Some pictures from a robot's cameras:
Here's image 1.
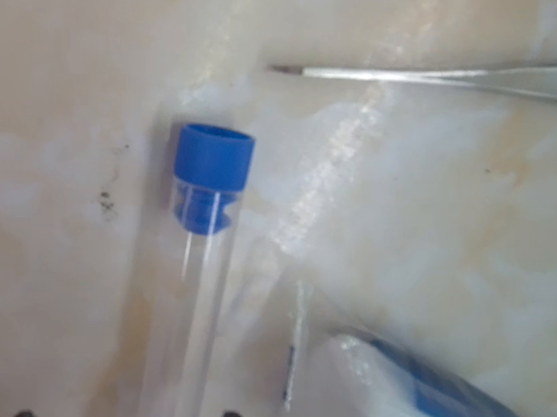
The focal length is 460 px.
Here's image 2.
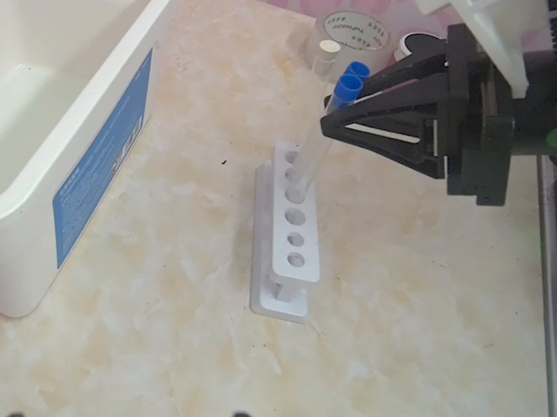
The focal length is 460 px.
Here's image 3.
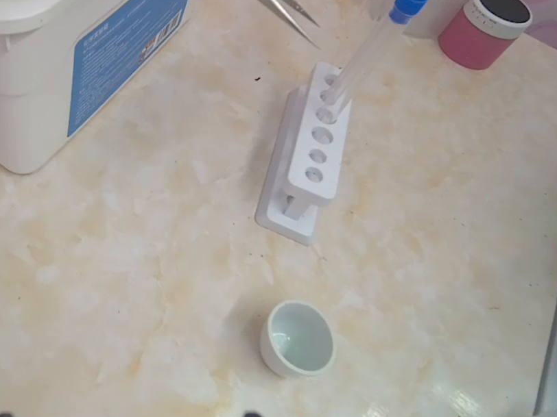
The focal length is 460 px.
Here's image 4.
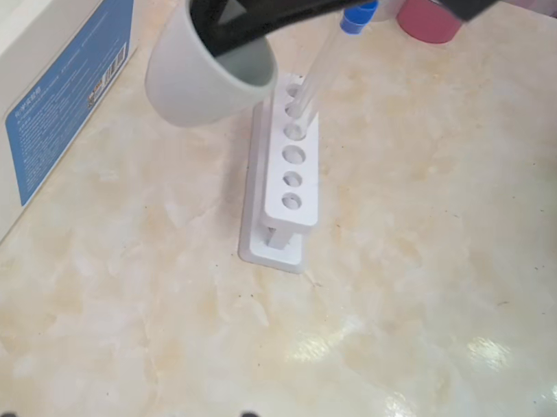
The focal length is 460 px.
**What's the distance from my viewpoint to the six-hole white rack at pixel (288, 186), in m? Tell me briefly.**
About 0.350 m from the camera.

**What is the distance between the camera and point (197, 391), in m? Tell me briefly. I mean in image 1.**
About 0.122 m from the camera.

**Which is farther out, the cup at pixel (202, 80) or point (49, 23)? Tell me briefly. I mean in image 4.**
Point (49, 23), it's more distant.

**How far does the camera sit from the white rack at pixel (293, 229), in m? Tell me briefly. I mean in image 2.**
Maybe 0.410 m.

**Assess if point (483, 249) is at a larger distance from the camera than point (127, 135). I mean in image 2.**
yep

